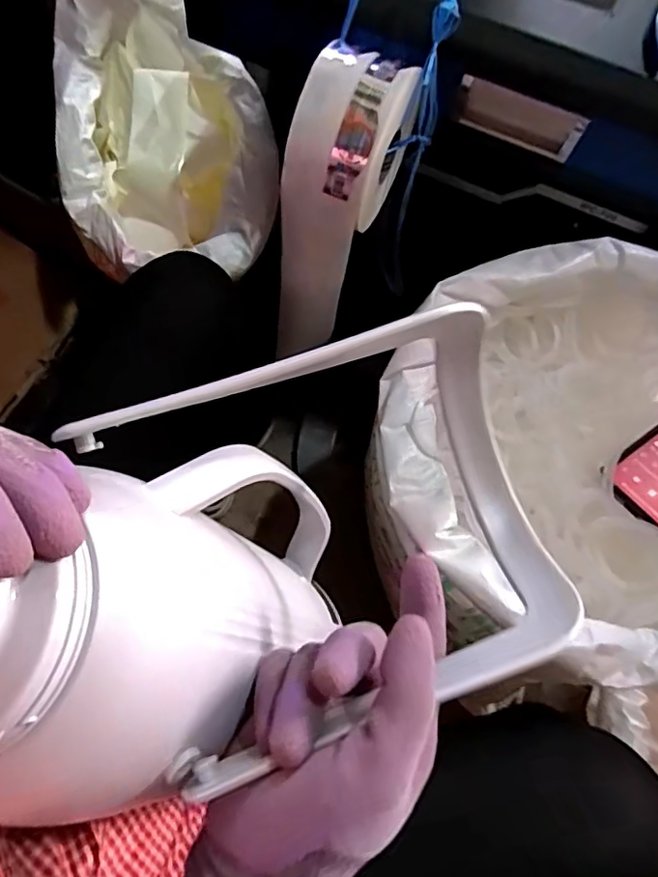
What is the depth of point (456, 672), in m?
0.216
